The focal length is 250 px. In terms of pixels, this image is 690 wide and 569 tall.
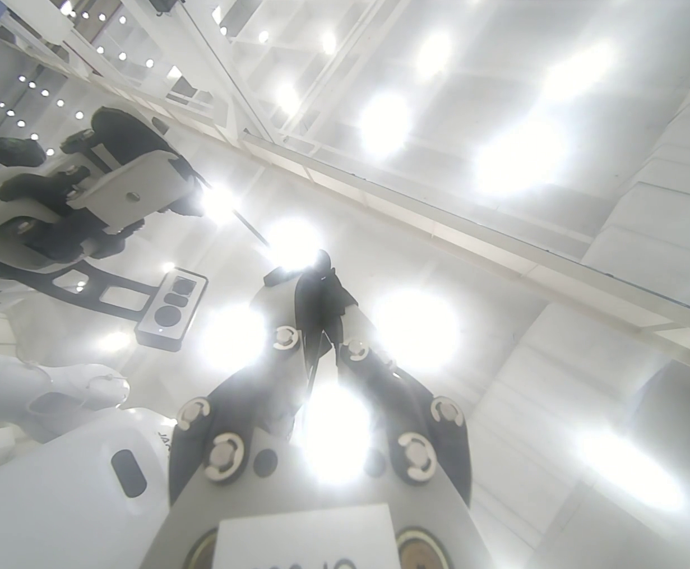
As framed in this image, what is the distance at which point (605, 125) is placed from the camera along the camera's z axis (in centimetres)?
251.0

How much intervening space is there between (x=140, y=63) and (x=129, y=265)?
3.978m

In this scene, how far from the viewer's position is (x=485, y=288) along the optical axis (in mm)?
2687

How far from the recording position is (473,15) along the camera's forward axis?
3296 mm

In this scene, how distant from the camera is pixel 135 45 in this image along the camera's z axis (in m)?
4.554

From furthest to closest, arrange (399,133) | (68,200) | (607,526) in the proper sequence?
1. (399,133)
2. (607,526)
3. (68,200)

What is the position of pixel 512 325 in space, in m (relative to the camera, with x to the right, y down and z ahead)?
(1.560, 0.389, 2.507)

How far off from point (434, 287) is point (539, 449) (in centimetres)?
154.5

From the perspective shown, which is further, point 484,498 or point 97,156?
point 484,498

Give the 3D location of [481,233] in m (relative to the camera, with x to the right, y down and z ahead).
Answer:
(0.983, -0.373, 1.923)

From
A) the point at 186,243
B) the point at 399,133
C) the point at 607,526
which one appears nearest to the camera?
the point at 607,526

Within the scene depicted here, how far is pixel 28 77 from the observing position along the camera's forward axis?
4948mm

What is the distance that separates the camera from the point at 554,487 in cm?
184.2

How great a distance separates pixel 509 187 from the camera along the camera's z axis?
257.1 cm

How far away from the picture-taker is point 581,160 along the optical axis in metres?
2.530

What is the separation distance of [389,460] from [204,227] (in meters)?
4.916

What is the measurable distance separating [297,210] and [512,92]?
9.323 ft

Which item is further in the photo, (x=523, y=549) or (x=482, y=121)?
(x=482, y=121)

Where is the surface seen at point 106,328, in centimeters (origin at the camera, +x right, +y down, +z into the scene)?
(-408.8, 75.9, 395.9)

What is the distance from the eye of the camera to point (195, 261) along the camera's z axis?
4.021 meters

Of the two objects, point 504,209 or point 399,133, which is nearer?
point 504,209

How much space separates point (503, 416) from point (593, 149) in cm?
254.7

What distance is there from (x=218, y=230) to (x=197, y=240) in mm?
530
